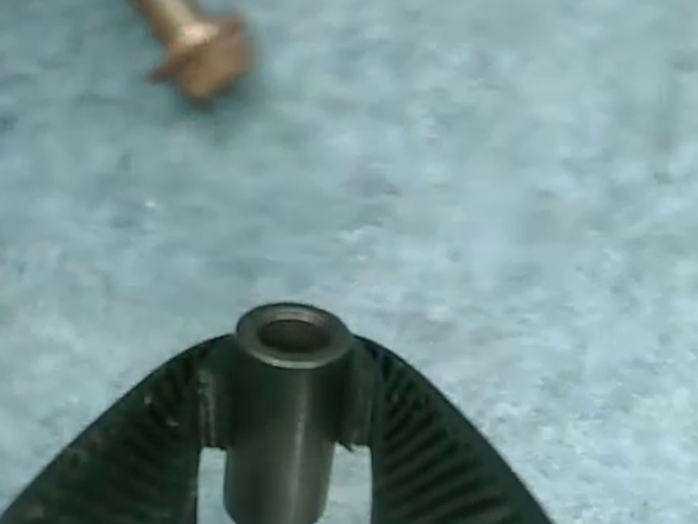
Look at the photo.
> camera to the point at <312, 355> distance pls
10.9 cm.
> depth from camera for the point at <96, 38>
13.2 cm or so.
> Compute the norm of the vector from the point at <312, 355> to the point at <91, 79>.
roughly 7.2 cm
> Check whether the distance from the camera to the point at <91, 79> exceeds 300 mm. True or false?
false
